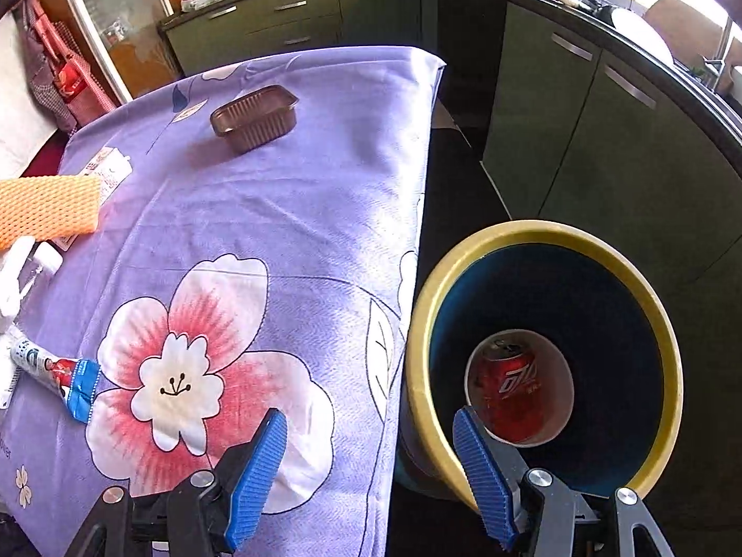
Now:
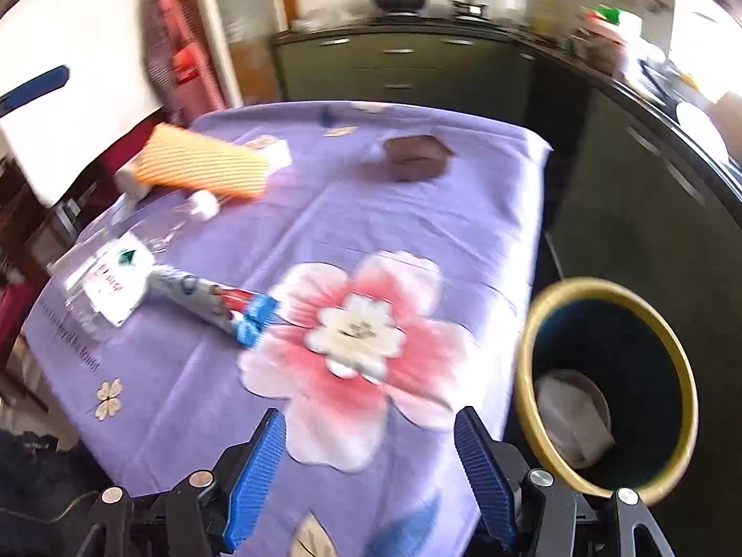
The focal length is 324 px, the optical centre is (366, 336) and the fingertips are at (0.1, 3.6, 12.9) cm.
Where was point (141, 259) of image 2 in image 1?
[0, 340]
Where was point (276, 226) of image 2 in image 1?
[109, 259]
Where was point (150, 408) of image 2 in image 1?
[47, 495]
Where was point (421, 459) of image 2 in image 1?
[263, 551]
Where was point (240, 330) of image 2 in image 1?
[73, 407]
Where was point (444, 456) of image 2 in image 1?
[289, 544]
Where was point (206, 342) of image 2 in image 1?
[63, 421]
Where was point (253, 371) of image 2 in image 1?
[99, 450]
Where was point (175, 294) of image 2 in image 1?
[30, 370]
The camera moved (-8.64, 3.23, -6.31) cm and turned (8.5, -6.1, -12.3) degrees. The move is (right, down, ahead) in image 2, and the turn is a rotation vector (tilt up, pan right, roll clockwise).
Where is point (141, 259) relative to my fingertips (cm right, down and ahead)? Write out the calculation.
In image 1: (0, 340)
Lens distortion: too large to triangulate
Depth by eye ≈ 22.7 cm
Right of the camera ≈ -19.6 cm
Down from the camera ≈ -6.7 cm
Offset = (right, down, depth) - fingertips = (-19.6, -6.7, 22.7) - (0.1, 3.6, 12.9) = (-19.7, -10.3, 9.8) cm
Would the fingertips close on that exact spot? no
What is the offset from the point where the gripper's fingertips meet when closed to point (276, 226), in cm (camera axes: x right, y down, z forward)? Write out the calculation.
In image 1: (109, 259)
Lens distortion: too large to triangulate
Depth by eye ≈ 28.8 cm
Right of the camera ≈ -8.5 cm
Down from the camera ≈ -10.4 cm
Offset = (right, down, depth) - fingertips = (-8.5, -10.4, 28.8) - (0.1, 3.6, 12.9) = (-8.6, -14.0, 15.9) cm
Would the fingertips close on that exact spot? no
